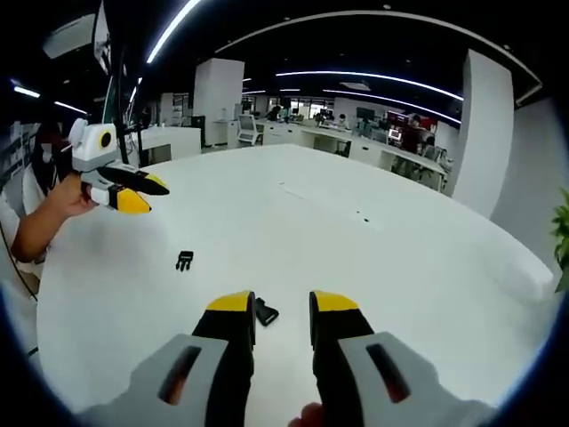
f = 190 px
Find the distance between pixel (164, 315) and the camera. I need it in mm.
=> Approximately 144 millimeters.
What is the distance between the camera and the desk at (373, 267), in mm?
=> 237 millimeters or so.
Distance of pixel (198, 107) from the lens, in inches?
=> It's about 159.7 inches away.
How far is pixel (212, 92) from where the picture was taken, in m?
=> About 3.639 meters from the camera.
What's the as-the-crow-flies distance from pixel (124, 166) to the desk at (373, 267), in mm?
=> 408 millimeters
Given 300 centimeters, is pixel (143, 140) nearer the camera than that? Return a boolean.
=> true
